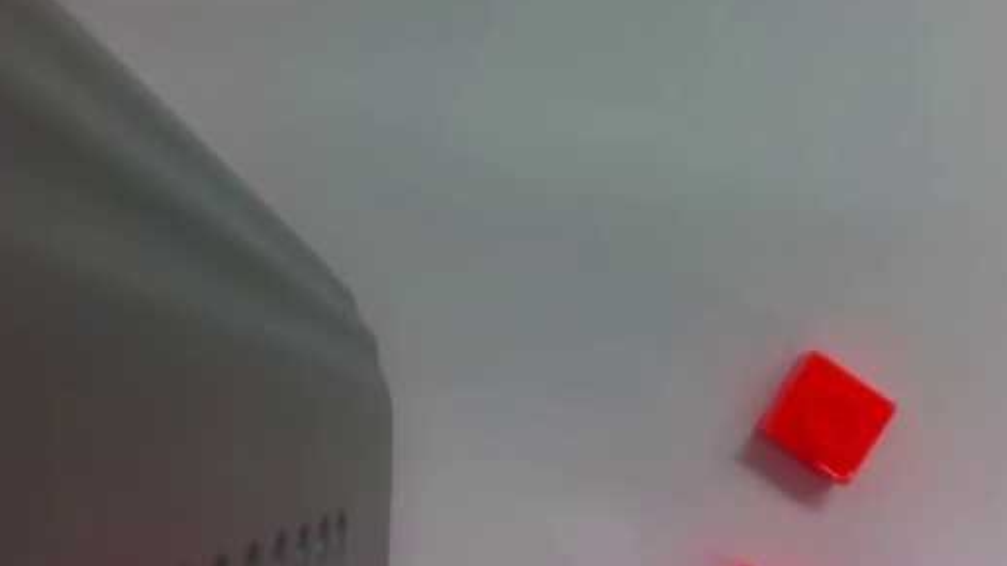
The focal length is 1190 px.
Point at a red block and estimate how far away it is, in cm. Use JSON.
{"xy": [825, 418], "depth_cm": 19.4}
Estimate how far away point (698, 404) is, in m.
0.205
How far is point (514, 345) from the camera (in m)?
0.209
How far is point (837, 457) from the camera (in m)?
0.192
